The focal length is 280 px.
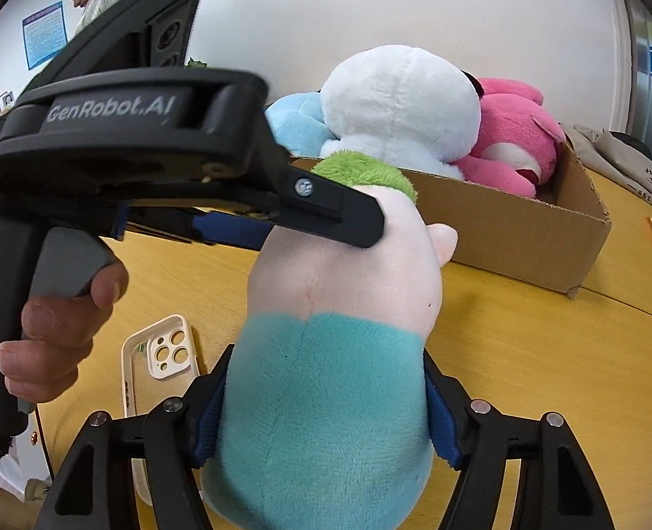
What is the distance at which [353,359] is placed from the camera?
0.250 feet

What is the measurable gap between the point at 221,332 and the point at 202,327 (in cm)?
2.0

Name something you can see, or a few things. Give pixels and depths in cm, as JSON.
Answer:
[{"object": "worktop", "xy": [533, 348], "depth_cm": 15.1}]

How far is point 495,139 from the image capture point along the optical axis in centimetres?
24.4

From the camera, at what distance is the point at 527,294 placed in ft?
0.602

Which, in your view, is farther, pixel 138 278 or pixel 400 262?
pixel 138 278

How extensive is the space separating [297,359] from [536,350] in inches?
6.98

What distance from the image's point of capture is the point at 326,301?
9.0 cm

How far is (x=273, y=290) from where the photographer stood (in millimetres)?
97

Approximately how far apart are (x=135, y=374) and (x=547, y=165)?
0.468 m

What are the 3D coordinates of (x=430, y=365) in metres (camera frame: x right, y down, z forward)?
(0.039, 0.037, 0.092)

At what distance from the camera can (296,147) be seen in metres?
0.250

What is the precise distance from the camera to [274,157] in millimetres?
61

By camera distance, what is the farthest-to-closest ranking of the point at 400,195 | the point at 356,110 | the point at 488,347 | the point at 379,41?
1. the point at 379,41
2. the point at 356,110
3. the point at 488,347
4. the point at 400,195

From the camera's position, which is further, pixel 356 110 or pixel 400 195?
pixel 356 110

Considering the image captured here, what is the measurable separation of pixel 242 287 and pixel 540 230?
0.246m

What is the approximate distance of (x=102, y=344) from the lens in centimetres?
20.8

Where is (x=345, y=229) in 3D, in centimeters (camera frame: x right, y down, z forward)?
(0.6, -1.1, 8.5)
